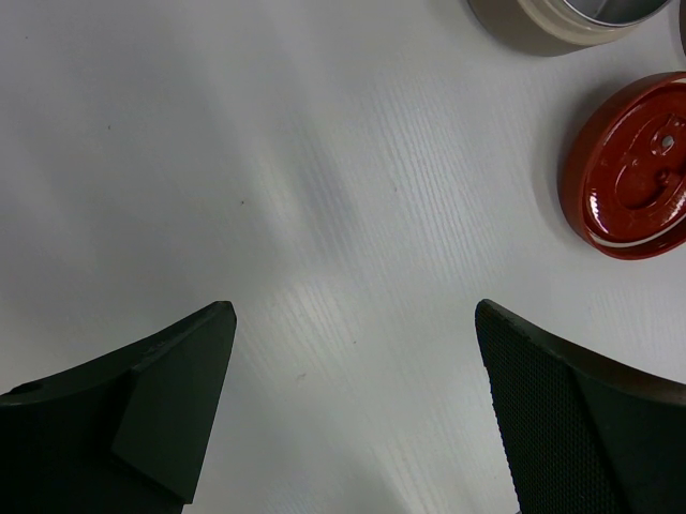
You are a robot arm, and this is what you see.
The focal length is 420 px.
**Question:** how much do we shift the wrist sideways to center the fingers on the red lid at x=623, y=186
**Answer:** 176 millimetres to the right to line up with the red lid at x=623, y=186.

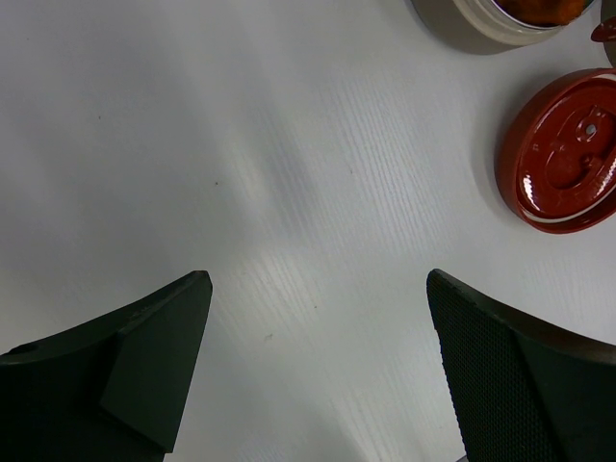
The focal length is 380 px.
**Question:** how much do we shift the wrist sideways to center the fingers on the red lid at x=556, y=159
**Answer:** 175 millimetres to the right to line up with the red lid at x=556, y=159.

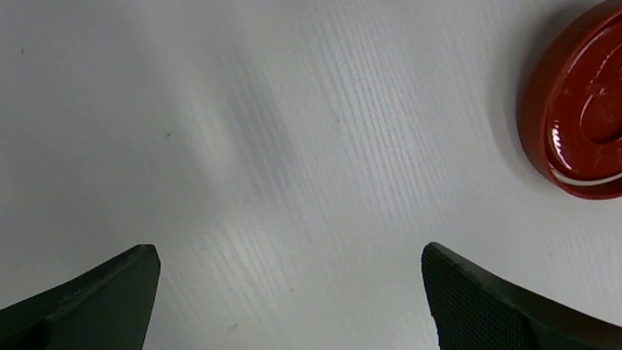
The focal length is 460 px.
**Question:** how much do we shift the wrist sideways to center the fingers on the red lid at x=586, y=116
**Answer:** 175 millimetres to the right to line up with the red lid at x=586, y=116.

